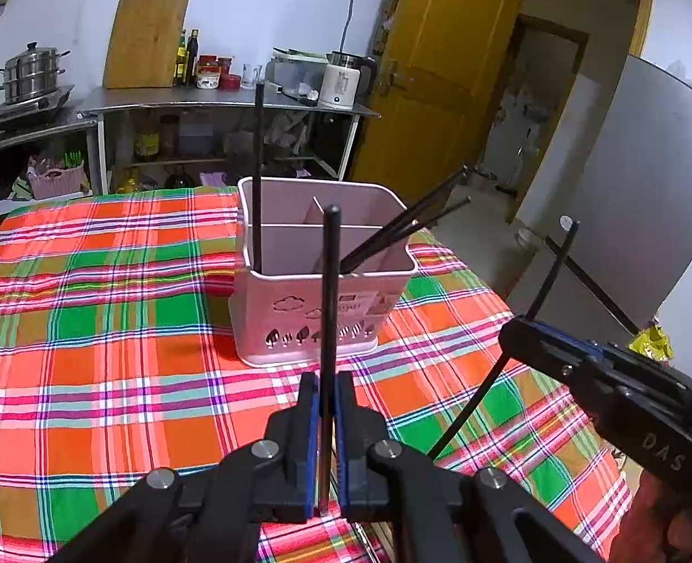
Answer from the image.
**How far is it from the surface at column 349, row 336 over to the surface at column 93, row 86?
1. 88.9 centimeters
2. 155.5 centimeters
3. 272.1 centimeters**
2

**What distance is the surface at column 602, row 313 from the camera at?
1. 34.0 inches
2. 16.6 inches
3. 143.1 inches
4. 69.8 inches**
1

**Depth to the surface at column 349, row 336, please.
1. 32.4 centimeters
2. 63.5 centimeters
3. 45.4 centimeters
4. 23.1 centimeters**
1

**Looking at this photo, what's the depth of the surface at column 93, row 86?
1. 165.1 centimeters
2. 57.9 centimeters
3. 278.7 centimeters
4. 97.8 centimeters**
4

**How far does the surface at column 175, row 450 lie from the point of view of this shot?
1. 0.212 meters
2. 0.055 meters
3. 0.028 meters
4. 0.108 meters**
1

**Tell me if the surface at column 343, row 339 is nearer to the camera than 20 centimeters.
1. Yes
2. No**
2

